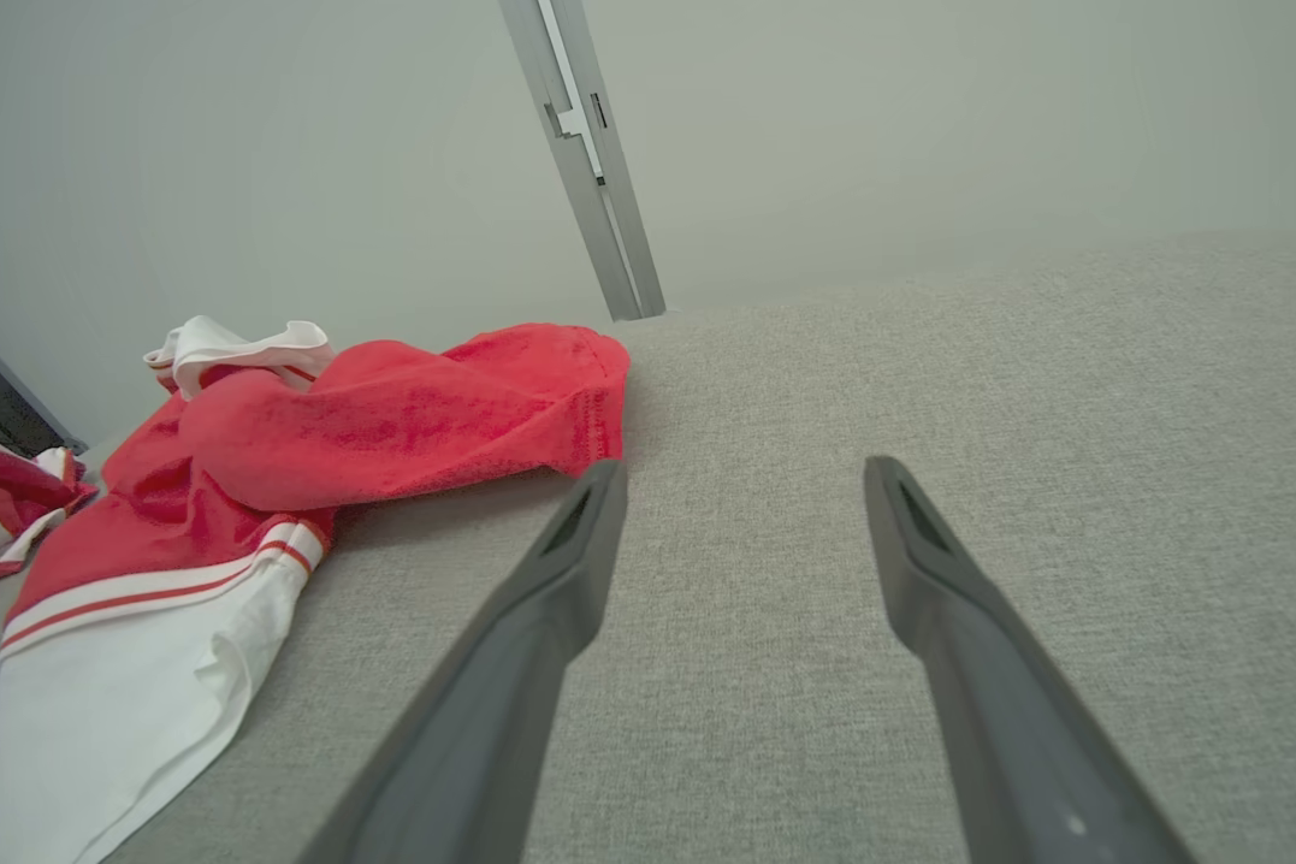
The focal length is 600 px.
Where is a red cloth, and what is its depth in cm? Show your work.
Pixel: (415, 422)
Edges: (71, 518), (624, 375)
Span in pixels = √((624 - 71)² + (518 - 375)²) = 571 px
Real span ≈ 27.6 cm
Distance from the camera = focal length × real span / span in pixels = 600 × 27.6 / 571 = 29.0 cm
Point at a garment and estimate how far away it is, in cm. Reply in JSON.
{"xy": [148, 621], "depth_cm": 24.2}
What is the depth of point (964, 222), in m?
0.687
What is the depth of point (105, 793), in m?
0.199
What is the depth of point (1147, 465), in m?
0.225
